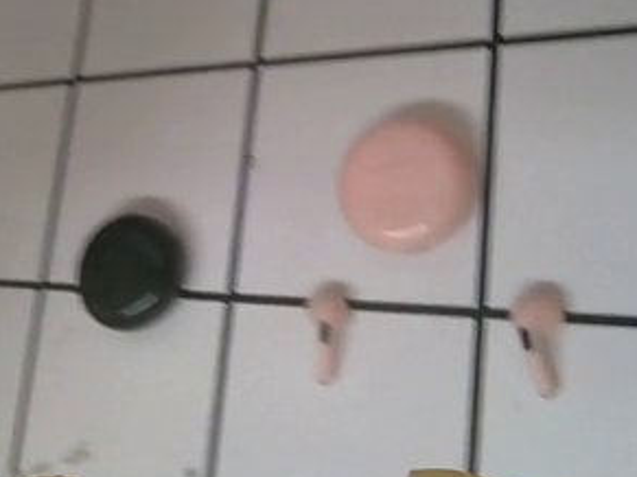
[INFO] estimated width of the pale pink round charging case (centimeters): 4.8
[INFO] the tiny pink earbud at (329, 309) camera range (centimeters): 31.8
